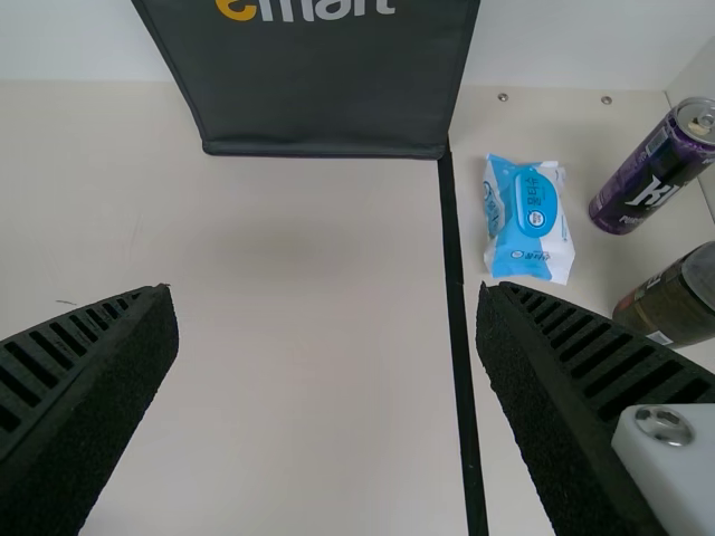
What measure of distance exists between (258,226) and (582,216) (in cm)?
37.8

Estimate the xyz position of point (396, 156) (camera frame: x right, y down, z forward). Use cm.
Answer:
(4.6, -13.6, 53.9)

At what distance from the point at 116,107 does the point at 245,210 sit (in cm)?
24.7

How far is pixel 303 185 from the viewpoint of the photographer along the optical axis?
0.525 metres

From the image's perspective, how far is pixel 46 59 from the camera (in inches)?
22.37

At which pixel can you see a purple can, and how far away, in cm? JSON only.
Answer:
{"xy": [654, 168], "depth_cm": 41.1}

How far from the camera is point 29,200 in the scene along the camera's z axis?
1.683ft

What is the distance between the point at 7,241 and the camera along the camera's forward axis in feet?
1.606

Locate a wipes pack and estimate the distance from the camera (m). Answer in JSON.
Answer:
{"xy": [527, 218], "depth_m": 0.444}

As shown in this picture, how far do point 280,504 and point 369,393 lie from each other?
0.124m

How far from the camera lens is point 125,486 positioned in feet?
1.269

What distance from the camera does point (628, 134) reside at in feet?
1.862

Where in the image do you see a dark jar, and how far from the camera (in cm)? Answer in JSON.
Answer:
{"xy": [676, 299], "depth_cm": 36.1}

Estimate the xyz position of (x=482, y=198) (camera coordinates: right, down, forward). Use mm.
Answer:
(147, -82, 522)

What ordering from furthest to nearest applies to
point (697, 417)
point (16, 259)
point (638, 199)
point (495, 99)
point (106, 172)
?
point (495, 99), point (106, 172), point (16, 259), point (638, 199), point (697, 417)

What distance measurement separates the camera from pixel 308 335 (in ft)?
1.468

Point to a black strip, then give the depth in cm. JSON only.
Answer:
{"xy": [460, 314], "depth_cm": 45.9}

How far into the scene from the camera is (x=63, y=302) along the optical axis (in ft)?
1.510

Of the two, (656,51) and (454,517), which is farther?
(656,51)

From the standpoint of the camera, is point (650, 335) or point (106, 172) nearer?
point (650, 335)

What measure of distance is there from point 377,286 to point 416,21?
255 mm
